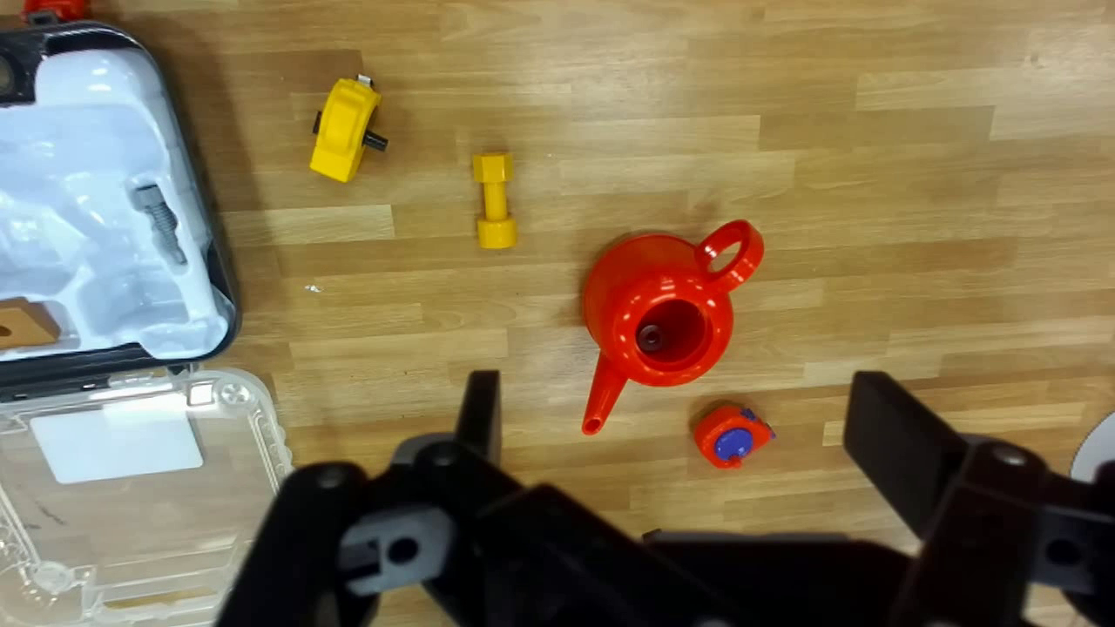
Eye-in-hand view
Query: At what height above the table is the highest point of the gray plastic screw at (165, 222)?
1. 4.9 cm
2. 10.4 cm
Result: 1
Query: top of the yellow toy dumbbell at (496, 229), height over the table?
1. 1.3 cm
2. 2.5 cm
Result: 2
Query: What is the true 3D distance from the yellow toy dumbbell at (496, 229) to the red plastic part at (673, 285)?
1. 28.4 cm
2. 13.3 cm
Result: 2
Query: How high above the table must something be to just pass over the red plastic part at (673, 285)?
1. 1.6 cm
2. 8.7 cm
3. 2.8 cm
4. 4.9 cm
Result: 2
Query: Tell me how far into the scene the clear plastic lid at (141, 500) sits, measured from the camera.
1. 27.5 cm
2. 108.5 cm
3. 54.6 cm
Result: 3
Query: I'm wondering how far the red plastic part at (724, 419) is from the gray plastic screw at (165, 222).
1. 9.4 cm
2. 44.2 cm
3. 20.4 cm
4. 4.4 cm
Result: 2
